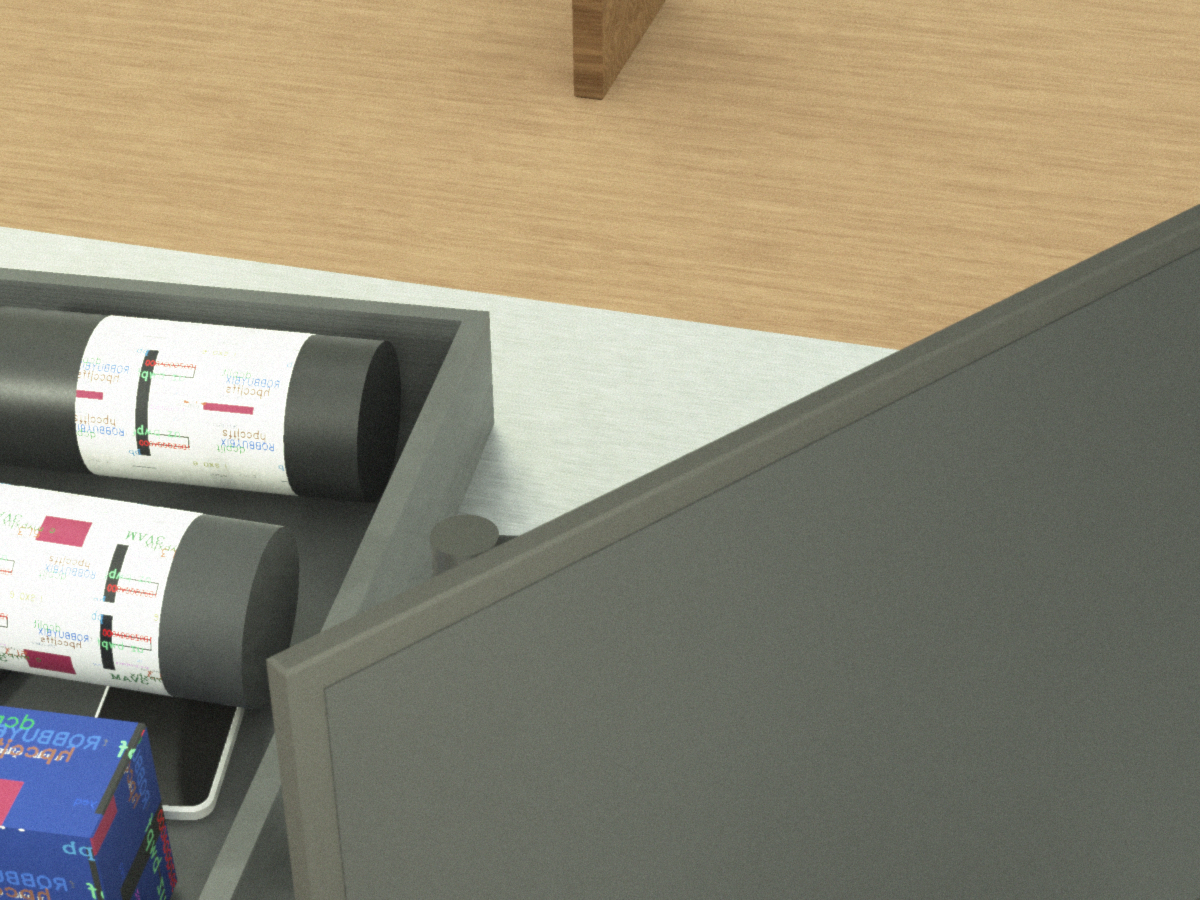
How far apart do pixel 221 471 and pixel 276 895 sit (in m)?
0.31

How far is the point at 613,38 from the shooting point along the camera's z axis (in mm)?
3407

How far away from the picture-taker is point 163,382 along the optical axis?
122.0 cm

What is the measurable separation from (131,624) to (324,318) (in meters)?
0.28

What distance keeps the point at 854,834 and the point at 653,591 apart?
15.3 centimetres

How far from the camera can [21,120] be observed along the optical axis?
3.37 metres

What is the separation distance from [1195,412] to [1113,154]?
103.51 inches

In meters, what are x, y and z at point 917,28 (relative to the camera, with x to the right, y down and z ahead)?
(0.495, -0.657, 3.602)

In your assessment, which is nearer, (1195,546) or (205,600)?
(1195,546)

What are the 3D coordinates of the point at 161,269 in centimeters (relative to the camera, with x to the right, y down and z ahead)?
(-28.0, -11.5, 147.6)

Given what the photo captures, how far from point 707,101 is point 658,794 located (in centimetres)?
285.7

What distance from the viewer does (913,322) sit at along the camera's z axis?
2.88 metres

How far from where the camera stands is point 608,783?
0.59 meters

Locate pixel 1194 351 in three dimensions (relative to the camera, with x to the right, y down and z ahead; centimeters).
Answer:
(17.7, -2.9, 68.9)

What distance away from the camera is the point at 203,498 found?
1.26 m

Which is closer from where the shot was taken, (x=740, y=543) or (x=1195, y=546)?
(x=740, y=543)

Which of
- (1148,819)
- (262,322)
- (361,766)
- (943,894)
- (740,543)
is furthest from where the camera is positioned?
(262,322)

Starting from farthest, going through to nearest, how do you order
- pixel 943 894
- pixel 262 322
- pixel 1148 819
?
pixel 262 322, pixel 1148 819, pixel 943 894

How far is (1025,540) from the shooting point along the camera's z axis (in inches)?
26.56

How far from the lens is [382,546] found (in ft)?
3.63

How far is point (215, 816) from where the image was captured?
105.9 cm

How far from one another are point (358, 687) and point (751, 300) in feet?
8.00

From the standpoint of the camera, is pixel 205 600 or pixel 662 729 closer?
pixel 662 729
